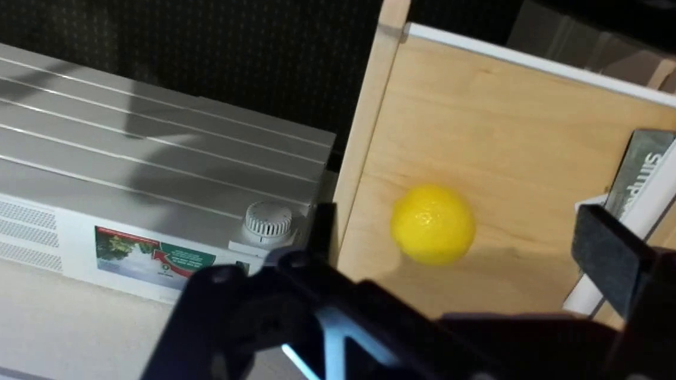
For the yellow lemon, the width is 7.1 cm.
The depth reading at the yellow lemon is 35.6 cm.
